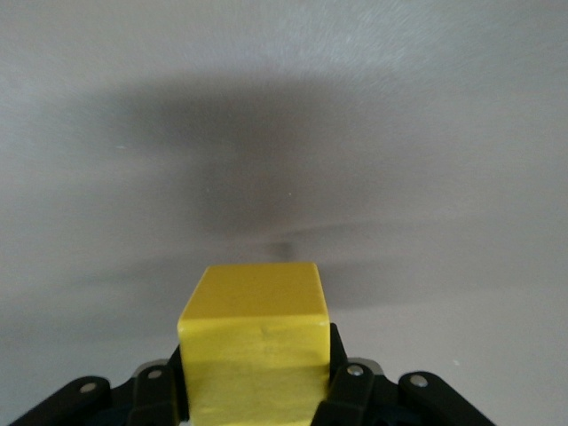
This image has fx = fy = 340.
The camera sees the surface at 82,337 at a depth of 22 cm.
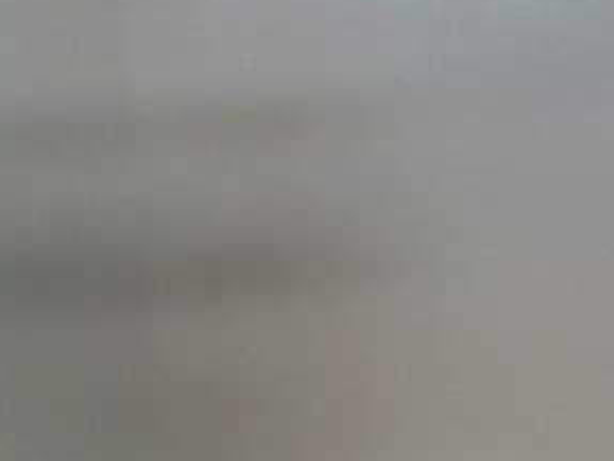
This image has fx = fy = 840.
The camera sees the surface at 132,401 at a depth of 64 cm.
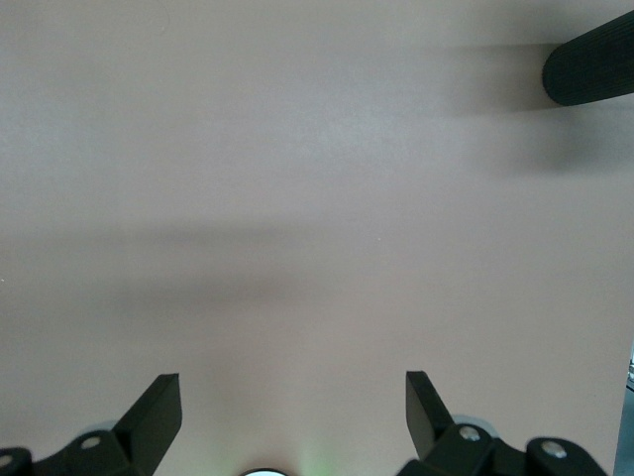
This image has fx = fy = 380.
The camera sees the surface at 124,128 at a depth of 59 cm.
